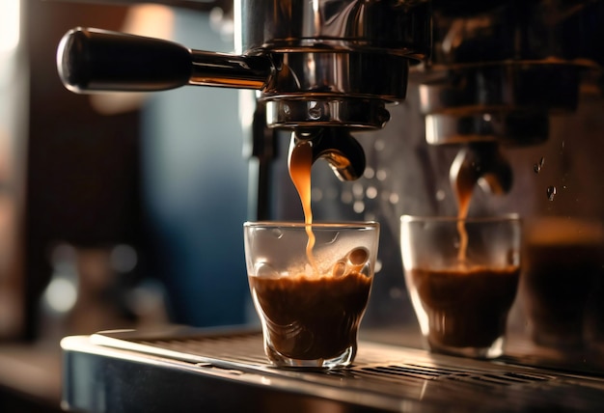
d(the black portafilter handle at <150, 64>, the portafilter spout at <334, 151>)	0.122 meters
object length the black portafilter handle	0.103 meters
the glass of espresso at <310, 288> real width	0.063 meters
